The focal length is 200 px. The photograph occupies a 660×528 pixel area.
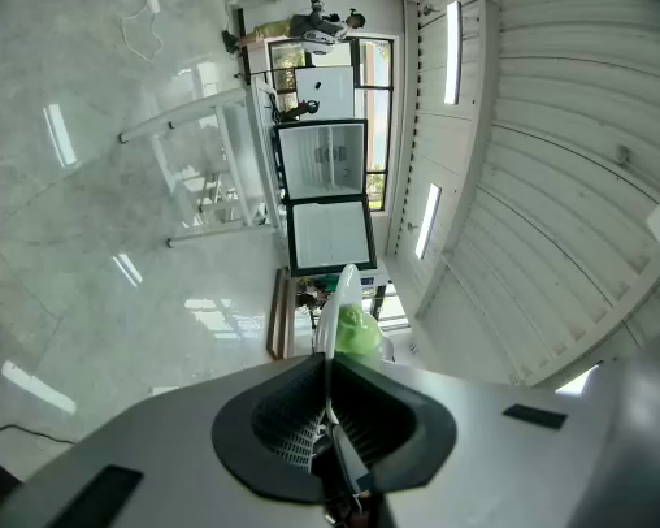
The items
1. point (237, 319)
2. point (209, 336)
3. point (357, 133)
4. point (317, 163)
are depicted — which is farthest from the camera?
point (237, 319)

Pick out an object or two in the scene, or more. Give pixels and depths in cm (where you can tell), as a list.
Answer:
- green stem (357, 330): 11.5 cm
- plate (337, 301)

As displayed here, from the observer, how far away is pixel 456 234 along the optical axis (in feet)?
8.191

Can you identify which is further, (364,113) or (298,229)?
(364,113)

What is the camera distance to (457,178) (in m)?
2.297

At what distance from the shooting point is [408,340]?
3.804m

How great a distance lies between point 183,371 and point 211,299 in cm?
62.7

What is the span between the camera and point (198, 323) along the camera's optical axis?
129.1 cm

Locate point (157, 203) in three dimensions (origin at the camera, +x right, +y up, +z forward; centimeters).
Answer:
(-107.8, 37.4, 95.1)

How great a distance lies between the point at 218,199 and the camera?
1659 mm

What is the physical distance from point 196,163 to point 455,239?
3.220 metres

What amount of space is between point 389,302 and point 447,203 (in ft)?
8.008

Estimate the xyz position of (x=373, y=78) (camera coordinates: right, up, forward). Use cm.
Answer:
(83.4, 338.6, 272.8)

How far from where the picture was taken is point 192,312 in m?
1.248

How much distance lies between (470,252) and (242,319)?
9.798ft

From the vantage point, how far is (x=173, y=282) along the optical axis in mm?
1078

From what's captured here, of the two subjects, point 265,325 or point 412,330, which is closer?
point 265,325

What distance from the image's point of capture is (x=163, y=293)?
3.188 feet
